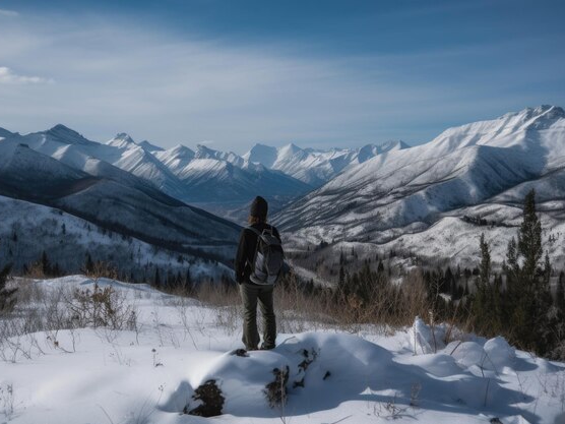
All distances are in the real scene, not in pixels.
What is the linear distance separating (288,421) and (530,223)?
45985mm

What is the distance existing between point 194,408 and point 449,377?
3276 millimetres

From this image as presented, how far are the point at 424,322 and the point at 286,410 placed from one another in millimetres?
3804

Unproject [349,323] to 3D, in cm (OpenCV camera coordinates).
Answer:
(131, 220, 893)

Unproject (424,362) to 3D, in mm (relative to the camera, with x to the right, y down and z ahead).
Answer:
(1937, 2059, 6235)

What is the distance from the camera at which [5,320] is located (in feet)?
28.0

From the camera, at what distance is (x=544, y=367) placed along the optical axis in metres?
6.68

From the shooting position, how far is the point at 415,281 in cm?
997

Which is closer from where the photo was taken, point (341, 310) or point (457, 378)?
point (457, 378)

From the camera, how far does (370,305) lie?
926cm

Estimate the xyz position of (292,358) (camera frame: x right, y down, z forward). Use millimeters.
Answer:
(119, 1815, 5616)

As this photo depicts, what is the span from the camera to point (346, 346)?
19.8ft

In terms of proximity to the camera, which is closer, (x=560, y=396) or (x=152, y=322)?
(x=560, y=396)

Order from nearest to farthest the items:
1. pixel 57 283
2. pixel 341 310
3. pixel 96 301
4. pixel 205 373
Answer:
1. pixel 205 373
2. pixel 96 301
3. pixel 341 310
4. pixel 57 283

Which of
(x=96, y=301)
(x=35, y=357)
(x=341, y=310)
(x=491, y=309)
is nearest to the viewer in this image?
(x=35, y=357)

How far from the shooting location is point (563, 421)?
5.11 metres

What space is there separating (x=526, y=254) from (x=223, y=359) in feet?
141

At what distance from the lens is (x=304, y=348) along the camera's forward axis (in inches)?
232

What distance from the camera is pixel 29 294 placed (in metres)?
15.0

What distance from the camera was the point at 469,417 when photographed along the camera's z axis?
475 centimetres

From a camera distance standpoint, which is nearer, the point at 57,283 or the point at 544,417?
the point at 544,417

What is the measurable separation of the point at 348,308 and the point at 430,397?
4.35 metres

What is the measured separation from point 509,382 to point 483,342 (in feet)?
5.33
